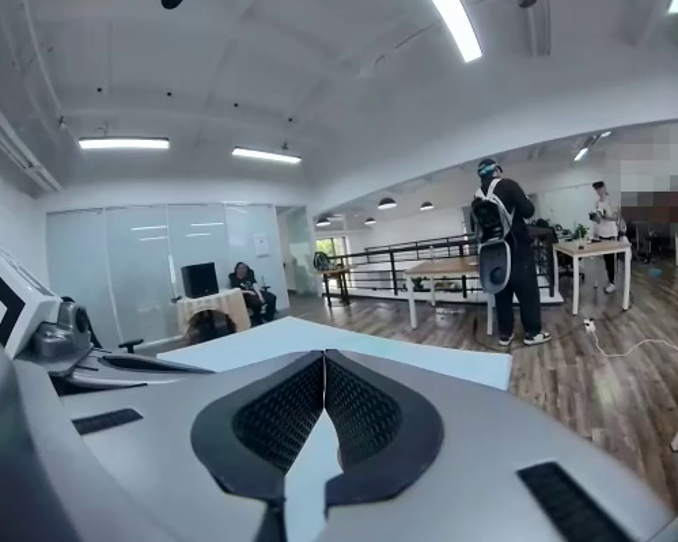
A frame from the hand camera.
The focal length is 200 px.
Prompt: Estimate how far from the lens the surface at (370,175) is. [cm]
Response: 353.2 centimetres

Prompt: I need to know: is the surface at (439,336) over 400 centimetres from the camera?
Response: nope

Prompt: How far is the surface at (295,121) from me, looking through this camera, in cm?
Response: 312.0 centimetres

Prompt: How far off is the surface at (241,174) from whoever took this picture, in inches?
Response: 139.6 inches

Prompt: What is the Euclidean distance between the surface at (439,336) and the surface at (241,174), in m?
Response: 4.266 metres

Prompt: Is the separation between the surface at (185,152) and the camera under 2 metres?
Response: nope

